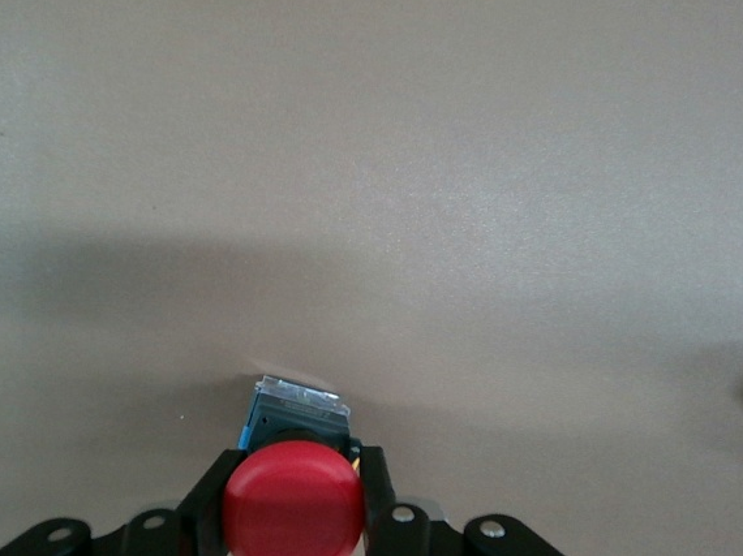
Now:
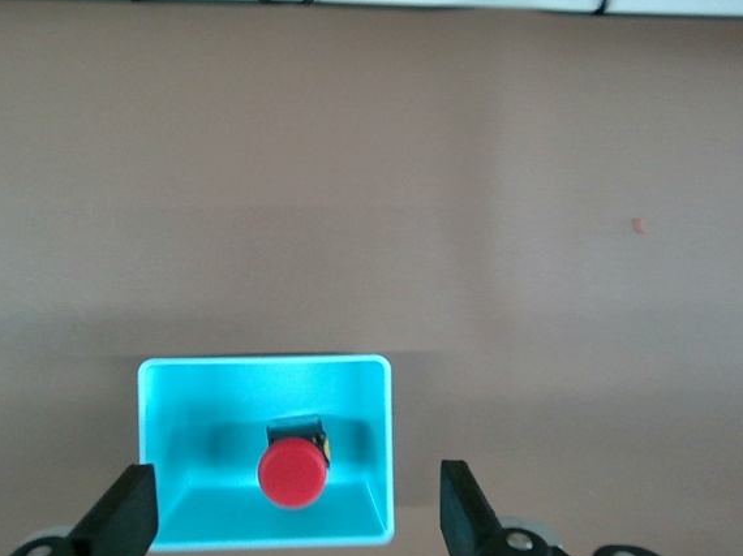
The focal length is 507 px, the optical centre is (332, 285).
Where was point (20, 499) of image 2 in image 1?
out of view
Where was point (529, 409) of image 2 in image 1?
[79, 248]
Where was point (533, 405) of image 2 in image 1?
[87, 242]
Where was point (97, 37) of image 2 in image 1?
out of view
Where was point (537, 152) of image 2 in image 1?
out of view
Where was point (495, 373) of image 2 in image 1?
[19, 171]
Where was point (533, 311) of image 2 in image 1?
[103, 64]
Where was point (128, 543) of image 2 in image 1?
on the gripper
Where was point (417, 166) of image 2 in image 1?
out of view
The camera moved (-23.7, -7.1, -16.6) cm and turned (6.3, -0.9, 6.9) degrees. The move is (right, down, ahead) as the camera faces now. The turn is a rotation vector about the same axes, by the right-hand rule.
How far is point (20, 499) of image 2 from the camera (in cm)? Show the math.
Same point in image 1: out of view, so can't triangulate
Depth ~ 34.8 cm
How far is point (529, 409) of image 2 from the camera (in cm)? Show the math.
Same point in image 1: (79, 248)
Lens distortion: small
Corrected for the turn = (79, 248) rotated by (-6.3, 0.9, -6.9) degrees = (89, 334)
Parallax in x = 89 - 529 = -440 px
Pixels from centre = 89 - 332 = -243 px
Depth = (focal length * move right - pixels from centre * move ahead) / parallax = (507 * (-23.7) - (-243) * (-16.6)) / (-440) = (-12015.9 - 4033.8) / (-440) = -16049.7 / (-440) = 36.5 cm
